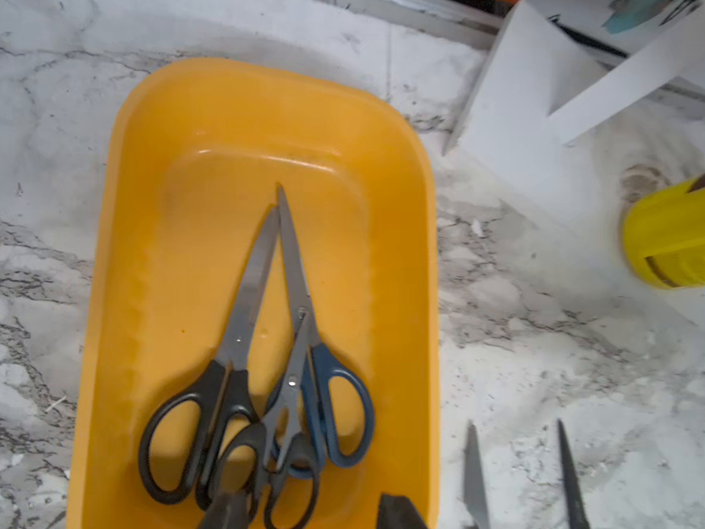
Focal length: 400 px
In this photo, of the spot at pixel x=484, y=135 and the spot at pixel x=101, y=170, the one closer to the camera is the spot at pixel x=101, y=170.
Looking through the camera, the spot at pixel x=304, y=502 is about 22.6 centimeters away.
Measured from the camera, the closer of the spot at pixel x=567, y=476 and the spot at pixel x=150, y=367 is the spot at pixel x=150, y=367.
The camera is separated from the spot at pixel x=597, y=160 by 35.8 centimeters.
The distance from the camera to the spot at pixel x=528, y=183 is 32.8 centimeters.
